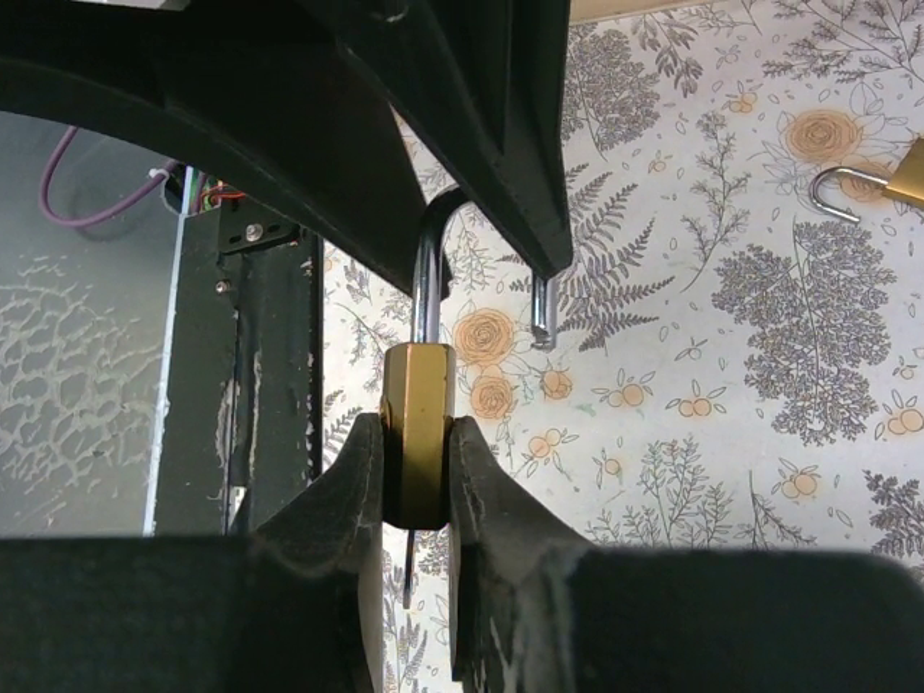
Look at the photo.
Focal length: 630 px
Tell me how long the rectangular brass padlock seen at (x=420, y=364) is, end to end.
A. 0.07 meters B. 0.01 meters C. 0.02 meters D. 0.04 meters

D.

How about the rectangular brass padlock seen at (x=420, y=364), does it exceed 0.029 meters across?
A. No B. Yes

A.

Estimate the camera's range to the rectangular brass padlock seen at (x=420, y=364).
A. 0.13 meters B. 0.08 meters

A.

